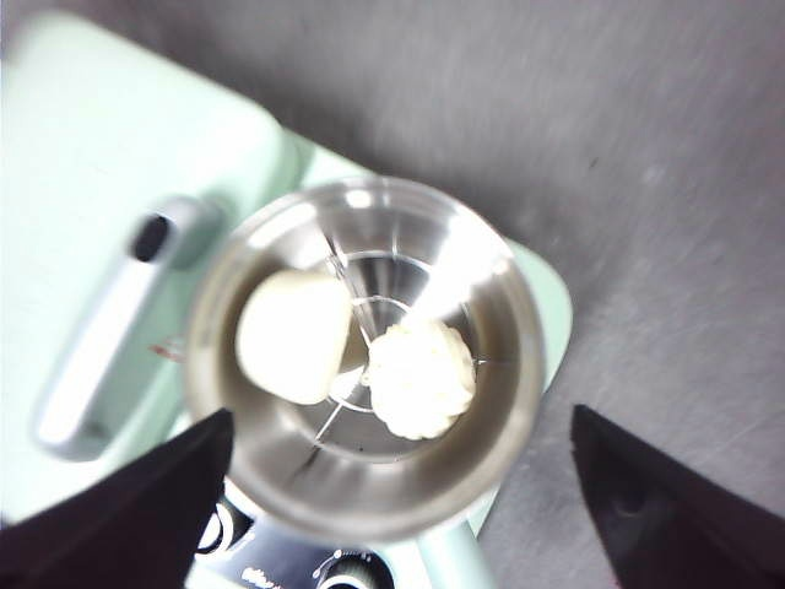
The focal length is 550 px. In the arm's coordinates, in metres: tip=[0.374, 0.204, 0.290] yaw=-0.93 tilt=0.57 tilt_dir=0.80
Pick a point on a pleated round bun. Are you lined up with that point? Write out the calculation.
Pleated round bun: at (422, 379)
Spot straight below the gripper: (429, 412)
Offset right in the image ≈ -0.003 m
Offset up in the image ≈ 0.015 m
Image right, in the arm's axes = (cos(yaw), sin(yaw)) = (cos(-0.93), sin(-0.93)) = (0.598, -0.802)
Image up, in the arm's axes = (-sin(yaw), cos(yaw)) = (0.802, 0.598)
Move = offset right · image right + offset up · image up = -0.003 · (0.598, -0.802) + 0.015 · (0.802, 0.598) = (0.010, 0.011) m
Target = tip + move = (0.374, 0.204) + (0.010, 0.011) = (0.384, 0.215) m
Distance to move = √(0.010² + 0.011²) = 0.015 m
Lined up (within 0.02 m)? 0.015 < 0.02, so yes
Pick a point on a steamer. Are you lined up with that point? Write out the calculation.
Steamer: at (368, 362)
Spot straight below the gripper: (429, 412)
Offset right in the image ≈ -0.031 m
Offset up in the image ≈ 0.023 m
Image right, in the arm's axes = (cos(yaw), sin(yaw)) = (cos(-0.93), sin(-0.93)) = (0.598, -0.802)
Image up, in the arm's axes = (-sin(yaw), cos(yaw)) = (0.802, 0.598)
Move = offset right · image right + offset up · image up = -0.031 · (0.598, -0.802) + 0.023 · (0.802, 0.598) = (0.000, 0.039) m
Target = tip + move = (0.374, 0.204) + (0.000, 0.039) = (0.374, 0.243) m
Distance to move = √(0.000² + 0.039²) = 0.039 m
Lined up (within 0.02 m)? 0.039 ≥ 0.02, so no
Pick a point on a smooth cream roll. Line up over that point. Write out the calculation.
Smooth cream roll: at (293, 336)
Spot straight below the gripper: (429, 412)
Offset right in the image ≈ -0.063 m
Offset up in the image ≈ 0.033 m
Image right, in the arm's axes = (cos(yaw), sin(yaw)) = (cos(-0.93), sin(-0.93)) = (0.598, -0.802)
Image up, in the arm's axes = (-sin(yaw), cos(yaw)) = (0.802, 0.598)
Move = offset right · image right + offset up · image up = -0.063 · (0.598, -0.802) + 0.033 · (0.802, 0.598) = (-0.011, 0.070) m
Target = tip + move = (0.374, 0.204) + (-0.011, 0.070) = (0.363, 0.274) m
Distance to move = √((-0.011)² + 0.070²) = 0.071 m
Lined up before moving (within 0.02 m)? 0.071 ≥ 0.02, so no
